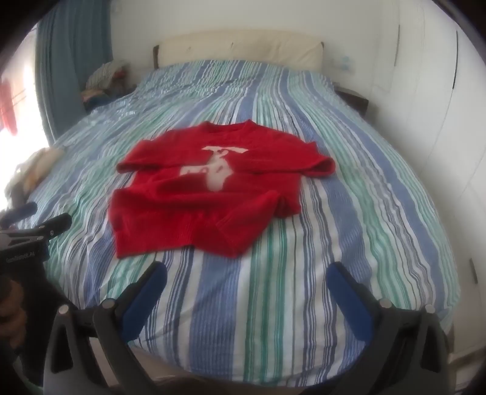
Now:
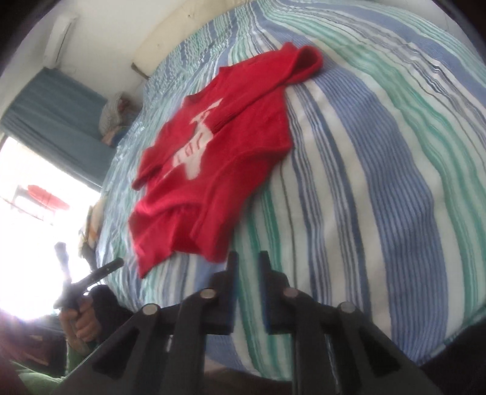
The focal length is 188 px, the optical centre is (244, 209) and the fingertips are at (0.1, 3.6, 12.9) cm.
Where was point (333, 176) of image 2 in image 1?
[324, 248]
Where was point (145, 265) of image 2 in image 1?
[131, 247]
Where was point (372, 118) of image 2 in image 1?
[351, 224]
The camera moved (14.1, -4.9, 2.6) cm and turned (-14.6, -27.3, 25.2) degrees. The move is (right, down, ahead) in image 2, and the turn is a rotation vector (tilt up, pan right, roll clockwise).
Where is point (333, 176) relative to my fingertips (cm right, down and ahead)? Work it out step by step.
In image 1: (324, 248)
Lens distortion: small
Corrected for the turn = (324, 248) rotated by (14.6, 27.3, -25.2) degrees = (472, 125)
Parallax in x = 472 - 333 = 139 px
Pixels from centre = 472 - 244 = 228 px
Depth = (focal length * move right - pixels from centre * move ahead) / parallax = (188 * 14.1 - 228 * 2.6) / 139 = (2650.8 - 592.8) / 139 = 2058 / 139 = 14.8 cm
Right of the camera ≈ 7.6 cm
Down from the camera ≈ -2.8 cm
Offset = (right, down, depth) - fingertips = (7.6, -2.8, 14.8) - (0.1, 3.6, 12.9) = (7.5, -6.4, 1.9) cm
Between the fingers? no
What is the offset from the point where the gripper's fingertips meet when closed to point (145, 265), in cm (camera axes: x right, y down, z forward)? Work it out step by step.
In image 1: (131, 247)
Lens distortion: noticeable, but triangulation still works here
Corrected for the turn = (131, 247) rotated by (14.6, 27.3, -25.2) degrees = (244, 217)
Parallax in x = 244 - 145 = 99 px
Pixels from centre = 244 - 244 = 0 px
Depth = (focal length * move right - pixels from centre * move ahead) / parallax = (188 * 14.1 - 0 * 2.6) / 99 = (2650.8 - 0) / 99 = 2650.8 / 99 = 26.8 cm
Right of the camera ≈ -16.3 cm
Down from the camera ≈ 9.1 cm
Offset = (right, down, depth) - fingertips = (-16.3, 9.1, 26.8) - (0.1, 3.6, 12.9) = (-16.4, 5.5, 13.9) cm
Between the fingers? no
